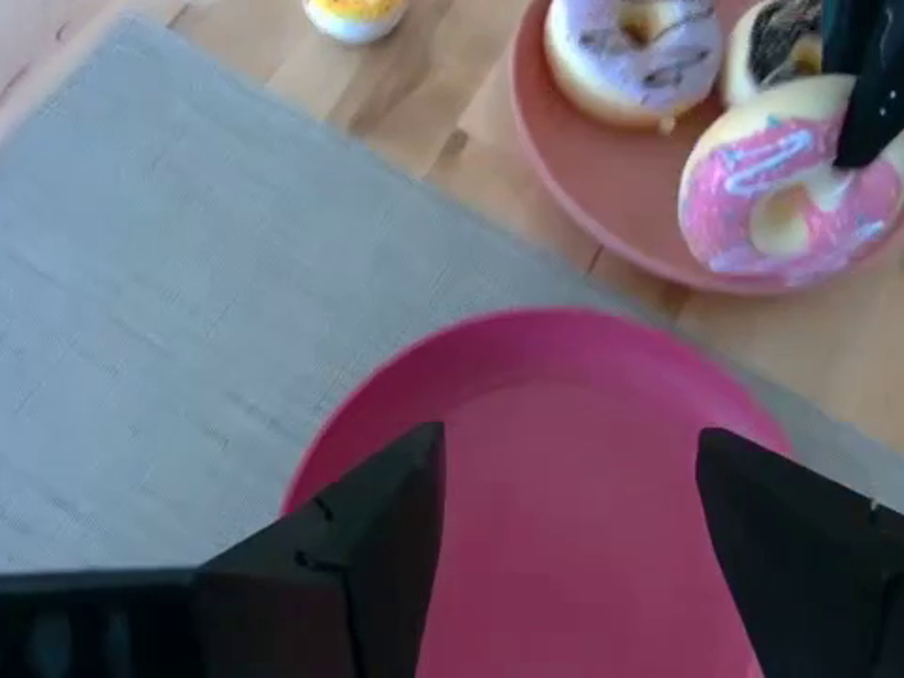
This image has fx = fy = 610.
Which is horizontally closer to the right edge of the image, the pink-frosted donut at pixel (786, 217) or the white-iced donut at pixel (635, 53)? the pink-frosted donut
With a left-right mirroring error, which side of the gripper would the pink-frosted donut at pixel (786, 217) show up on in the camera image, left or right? left
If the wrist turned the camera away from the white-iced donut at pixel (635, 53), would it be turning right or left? left
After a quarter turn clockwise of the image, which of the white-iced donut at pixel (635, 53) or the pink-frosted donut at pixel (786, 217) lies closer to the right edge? the white-iced donut
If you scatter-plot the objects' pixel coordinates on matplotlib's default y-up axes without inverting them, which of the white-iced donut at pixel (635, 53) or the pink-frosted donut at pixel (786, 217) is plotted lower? the white-iced donut
